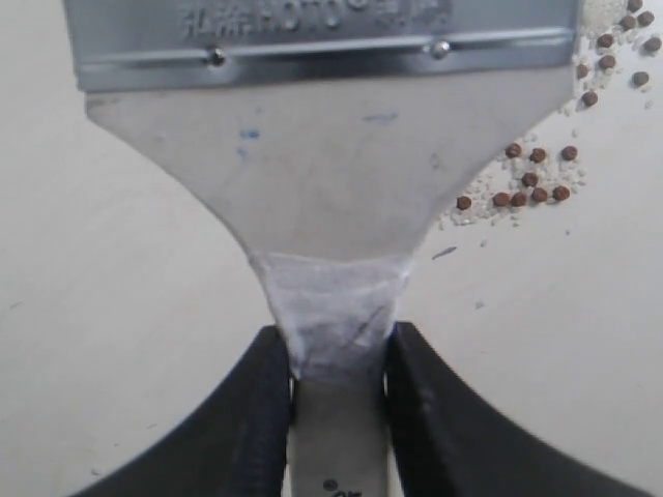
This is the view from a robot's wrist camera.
Estimate the camera's range to the surface at <32, 285>. No need to be exact. Answer in a sentence. It's about 233 mm away.
Find the depth of the ferrule located at <312, 47>. No need to be exact. Answer in a sentence. I'd estimate 90 mm.
Checking: how far is the surface at <125, 399> from my camera right now? No need to be exact. Answer in a sentence. It's 238 mm away.
Quick check: how far is the ferrule located at <312, 47> from the surface at <125, 399>? No need to be exact. Tell me briefly. Close to 207 mm.
Estimate the distance from the camera to the surface at <71, 266>. No need to be exact. Answer in a sentence. It's 235 mm away.
Depth reading at the surface at <194, 91>? No need to be exact. Tell me briefly. Looks like 94 mm.
Work out how far the surface at <265, 255> is from the camera's viewpoint. No need to be exact. Tell me briefly. Close to 103 mm.
